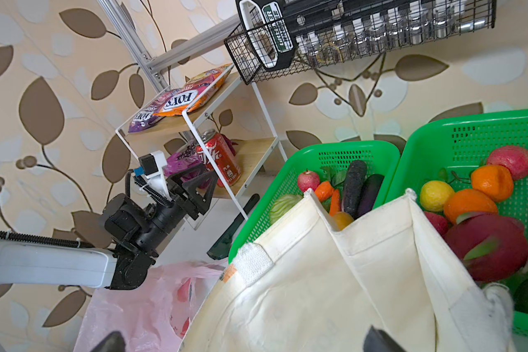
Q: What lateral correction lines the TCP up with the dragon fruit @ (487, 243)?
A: That's 31.0cm to the right.
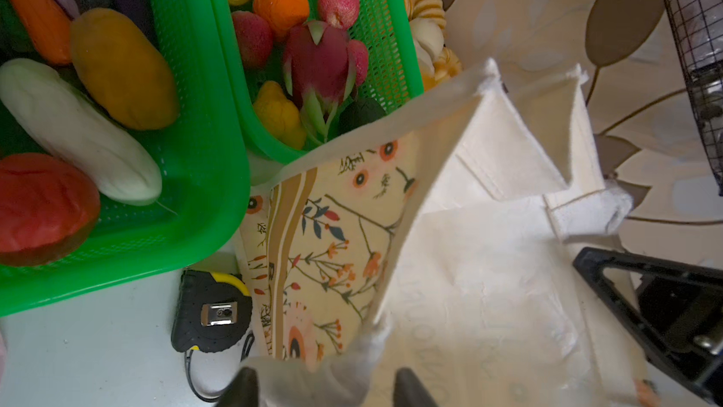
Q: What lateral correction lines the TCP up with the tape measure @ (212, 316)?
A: That's 10.5cm to the left.
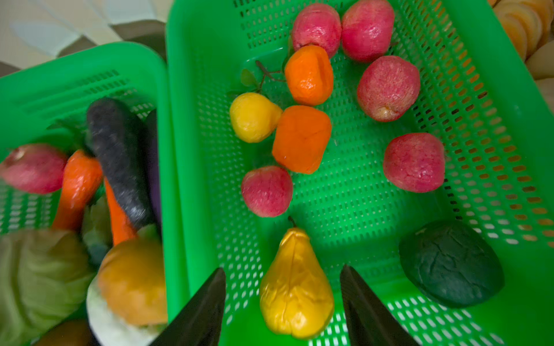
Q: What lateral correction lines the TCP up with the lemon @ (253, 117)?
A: That's 3.0cm to the left.
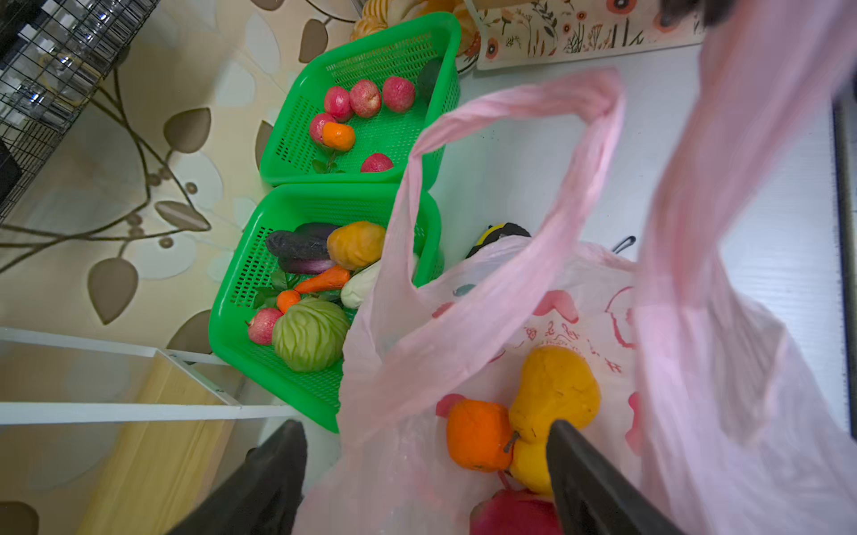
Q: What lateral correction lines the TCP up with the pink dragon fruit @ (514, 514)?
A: That's 6.9cm to the right.
